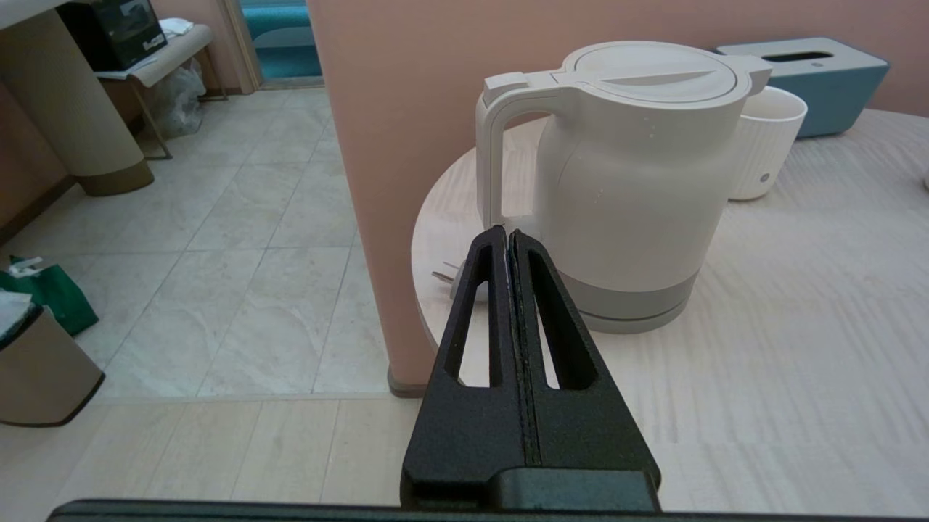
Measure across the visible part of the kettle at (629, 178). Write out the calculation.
Actual size ≈ 18.4 cm
Edge pixels: (476, 127), (722, 209)
Size in pixels = √((722 - 476)² + (209 - 127)²) = 259 px
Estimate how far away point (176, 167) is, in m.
2.115
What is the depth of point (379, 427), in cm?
116.9
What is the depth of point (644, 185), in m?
0.311
